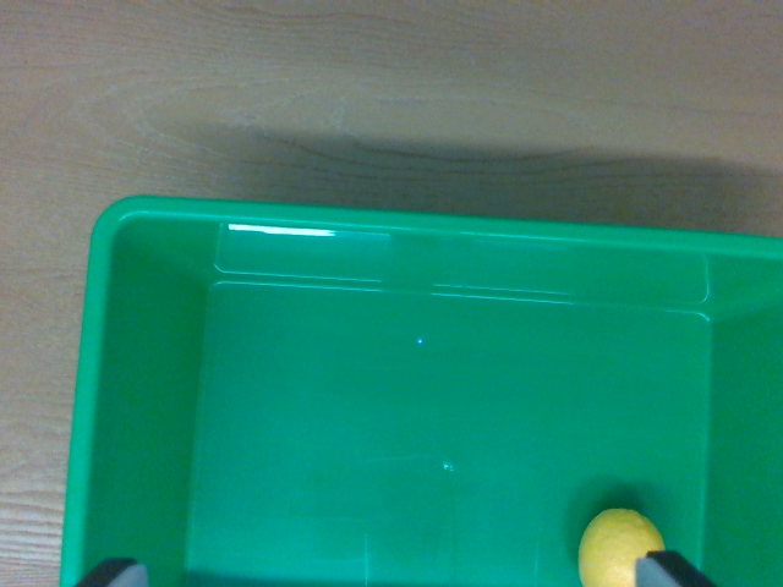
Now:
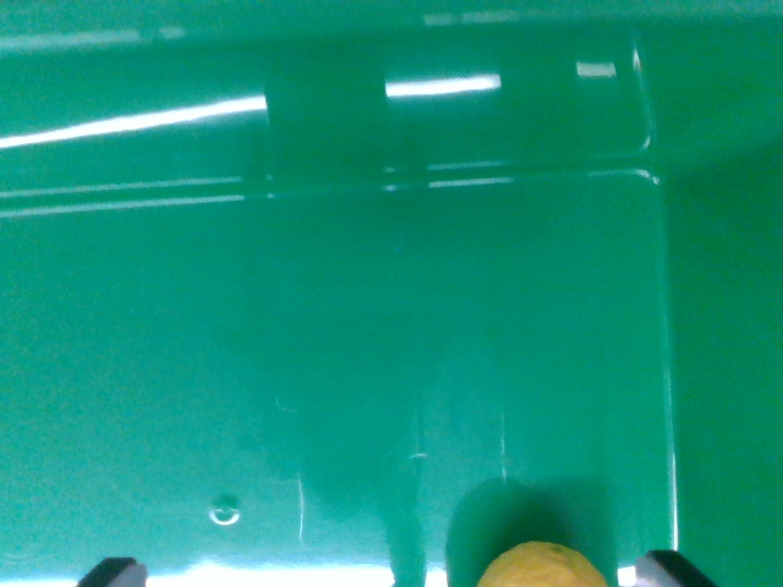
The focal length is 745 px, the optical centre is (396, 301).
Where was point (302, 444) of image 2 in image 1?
[495, 434]
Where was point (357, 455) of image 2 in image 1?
[524, 445]
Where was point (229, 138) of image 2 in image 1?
[500, 270]
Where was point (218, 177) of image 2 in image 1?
[475, 285]
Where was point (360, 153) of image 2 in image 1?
[553, 283]
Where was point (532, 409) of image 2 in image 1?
[625, 436]
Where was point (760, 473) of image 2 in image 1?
[749, 480]
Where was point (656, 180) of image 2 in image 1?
[708, 318]
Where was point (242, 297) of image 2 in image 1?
[475, 349]
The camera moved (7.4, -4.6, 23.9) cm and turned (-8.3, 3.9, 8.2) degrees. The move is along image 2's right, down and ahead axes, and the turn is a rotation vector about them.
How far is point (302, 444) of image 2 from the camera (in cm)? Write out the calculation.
Same point in image 1: (495, 434)
Lens distortion: small
Without the rotation = (495, 434) rotated by (8.3, -3.9, -8.2) degrees = (453, 313)
Shift in x = 453 - 302 = 151 px
Pixels from centre = 453 - 396 = 57 px
Depth = (focal length * move right - pixels from centre * move ahead) / shift = (745 * 7.4 - 57 * 23.9) / 151 = (5513 - 1362.3) / 151 = 4150.7 / 151 = 27.5 cm
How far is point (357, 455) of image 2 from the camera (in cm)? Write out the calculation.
Same point in image 1: (524, 445)
Lens distortion: small
Without the rotation = (524, 445) rotated by (8.3, -3.9, -8.2) degrees = (482, 319)
Shift in y = 319 - 455 = -136 px
Pixels from centre = 319 - 301 = 18 px
Depth = (focal length * move down - pixels from centre * move ahead) / shift = (745 * (-4.6) - 18 * 23.9) / (-136) = (-3427 - 430.2) / (-136) = -3857.2 / (-136) = 28.4 cm
